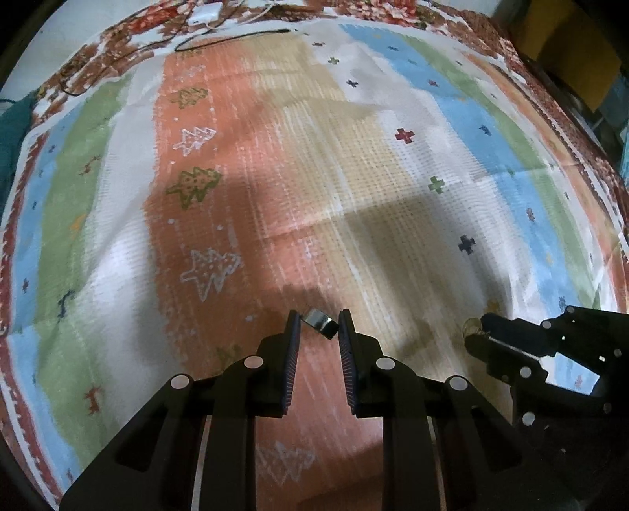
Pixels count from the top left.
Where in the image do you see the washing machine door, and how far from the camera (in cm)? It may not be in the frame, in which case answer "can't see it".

can't see it

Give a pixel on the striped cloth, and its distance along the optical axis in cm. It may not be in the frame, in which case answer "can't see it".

(354, 177), 17.9 cm

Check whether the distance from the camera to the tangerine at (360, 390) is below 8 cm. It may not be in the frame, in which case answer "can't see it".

can't see it

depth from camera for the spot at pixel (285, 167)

approximately 17.6 cm

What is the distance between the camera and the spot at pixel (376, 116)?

approximately 20.4 cm

